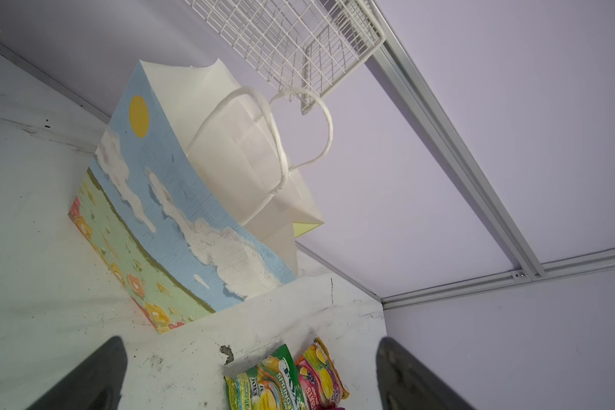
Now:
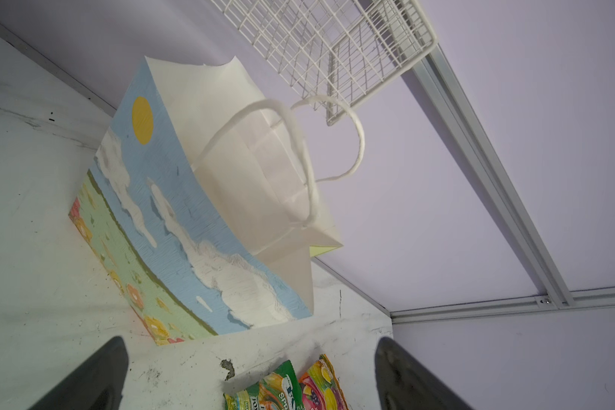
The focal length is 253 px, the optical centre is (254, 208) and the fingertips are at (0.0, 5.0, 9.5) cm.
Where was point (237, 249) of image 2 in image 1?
[228, 223]
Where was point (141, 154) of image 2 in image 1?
[139, 146]
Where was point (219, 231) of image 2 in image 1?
[211, 207]
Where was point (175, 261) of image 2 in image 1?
[173, 243]
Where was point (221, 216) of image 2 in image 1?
[213, 193]
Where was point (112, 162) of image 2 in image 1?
[111, 157]
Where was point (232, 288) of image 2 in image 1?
[226, 261]
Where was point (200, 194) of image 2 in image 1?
[193, 176]
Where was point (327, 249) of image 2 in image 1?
[310, 226]
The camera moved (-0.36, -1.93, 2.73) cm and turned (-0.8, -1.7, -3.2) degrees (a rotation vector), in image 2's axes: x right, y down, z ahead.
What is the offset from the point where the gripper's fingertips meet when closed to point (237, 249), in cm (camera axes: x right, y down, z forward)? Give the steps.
In image 1: (228, 223)
Lens distortion: small
Corrected for the turn = (228, 223) rotated by (0.8, 1.7, 3.2) degrees = (235, 218)
Parallax in y = 218 - 249 = -31 px
Pixels from centre = 218 - 208 = 10 px
Depth = (focal length * move down - pixels from centre * move ahead) / parallax = (253 * (-1.93) - 10 * 2.73) / (-31) = (-488.29 - 27.3) / (-31) = -515.59 / (-31) = 16.6 cm
Right of the camera = (x - centre x) * depth / focal length = (237 - 254) * 16.6 / 253 = -1.1 cm
Down from the camera = (y - centre y) * depth / focal length = (249 - 208) * 16.6 / 253 = 2.7 cm
From the fingertips = (right, down, depth) - fingertips = (-1.1, 2.7, 16.6) - (0.0, 5.0, 9.5) = (-1.1, -2.3, 7.1) cm
Between the fingers? no
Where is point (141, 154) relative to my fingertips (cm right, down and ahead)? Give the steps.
In image 1: (139, 146)
Lens distortion: small, but non-square pixels can throw off triangulation
Depth ≈ 19.1 cm
Right of the camera ≈ -8.6 cm
Down from the camera ≈ -3.8 cm
From the fingertips = (right, down, depth) - fingertips = (-8.6, -3.8, 19.1) - (0.0, 5.0, 9.5) = (-8.6, -8.8, 9.6) cm
Between the fingers? no
